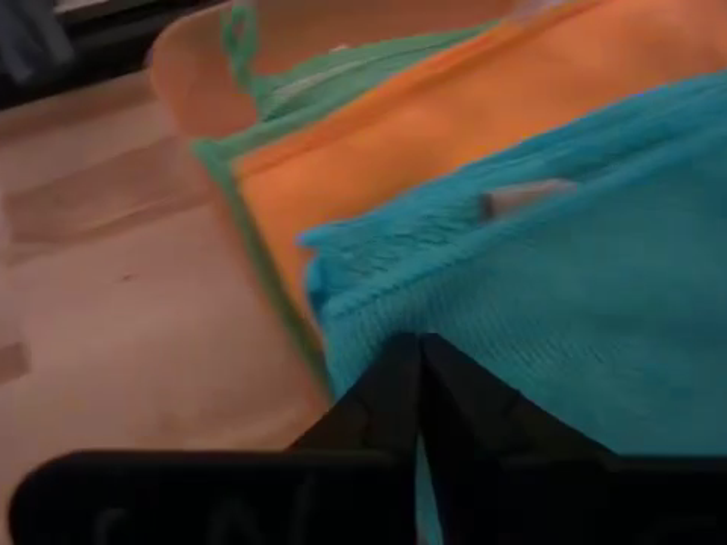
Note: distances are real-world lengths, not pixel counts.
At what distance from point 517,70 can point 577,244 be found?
6.6 centimetres

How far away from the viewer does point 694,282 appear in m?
0.117

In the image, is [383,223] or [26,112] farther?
[26,112]

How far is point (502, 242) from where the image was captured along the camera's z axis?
11.1 cm

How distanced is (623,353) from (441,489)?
0.059m

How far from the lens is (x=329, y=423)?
0.065 meters

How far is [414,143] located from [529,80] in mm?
43

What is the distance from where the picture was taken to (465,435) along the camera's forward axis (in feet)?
0.226

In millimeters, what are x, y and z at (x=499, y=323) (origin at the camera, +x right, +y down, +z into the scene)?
(30, 11, 109)

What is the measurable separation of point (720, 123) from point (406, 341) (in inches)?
3.88

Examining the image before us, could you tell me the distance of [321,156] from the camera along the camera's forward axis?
5.51 inches

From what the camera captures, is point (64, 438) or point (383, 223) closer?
point (383, 223)

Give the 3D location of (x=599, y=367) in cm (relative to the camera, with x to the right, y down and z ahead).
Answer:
(5.5, 2.2, 11.2)

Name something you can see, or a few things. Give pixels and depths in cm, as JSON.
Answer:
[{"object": "orange towel", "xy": [499, 106], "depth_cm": 14.7}]

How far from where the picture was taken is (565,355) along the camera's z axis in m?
0.111

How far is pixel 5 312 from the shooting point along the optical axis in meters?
0.164

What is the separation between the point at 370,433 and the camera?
62mm

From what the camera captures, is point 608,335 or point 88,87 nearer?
point 608,335
